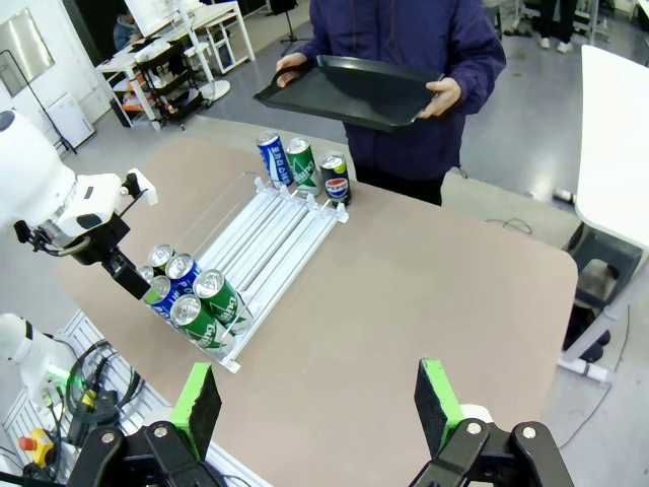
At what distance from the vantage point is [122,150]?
2894 mm

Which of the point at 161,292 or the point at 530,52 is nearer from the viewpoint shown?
the point at 161,292

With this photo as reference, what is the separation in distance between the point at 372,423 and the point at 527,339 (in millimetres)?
283

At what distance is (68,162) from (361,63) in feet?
12.163

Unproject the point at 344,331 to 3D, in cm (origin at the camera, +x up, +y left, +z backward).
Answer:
(-13.0, -3.1, -60.5)

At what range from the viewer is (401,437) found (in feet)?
1.588

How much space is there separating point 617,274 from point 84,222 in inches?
76.67

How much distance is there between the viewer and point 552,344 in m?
0.512

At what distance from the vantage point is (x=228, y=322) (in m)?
0.580

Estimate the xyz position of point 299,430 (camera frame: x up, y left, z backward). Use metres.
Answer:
(-0.270, 0.039, -0.518)

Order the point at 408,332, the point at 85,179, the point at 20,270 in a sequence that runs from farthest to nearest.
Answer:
the point at 20,270 → the point at 408,332 → the point at 85,179

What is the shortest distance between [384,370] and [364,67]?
0.604 meters

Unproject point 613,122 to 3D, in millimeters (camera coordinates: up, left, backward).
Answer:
(390, -857, -810)

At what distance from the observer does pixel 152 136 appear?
114.41 inches

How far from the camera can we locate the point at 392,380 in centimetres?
53.9

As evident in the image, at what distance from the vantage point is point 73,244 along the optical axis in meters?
0.389

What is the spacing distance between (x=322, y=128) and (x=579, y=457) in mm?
2407

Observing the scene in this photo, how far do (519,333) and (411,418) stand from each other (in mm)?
225

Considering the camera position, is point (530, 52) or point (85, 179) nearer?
point (85, 179)

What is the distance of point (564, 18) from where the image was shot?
2509 mm

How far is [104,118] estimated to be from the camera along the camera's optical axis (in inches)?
138.82

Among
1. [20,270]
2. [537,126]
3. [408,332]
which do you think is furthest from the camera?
[20,270]

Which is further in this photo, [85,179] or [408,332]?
[408,332]
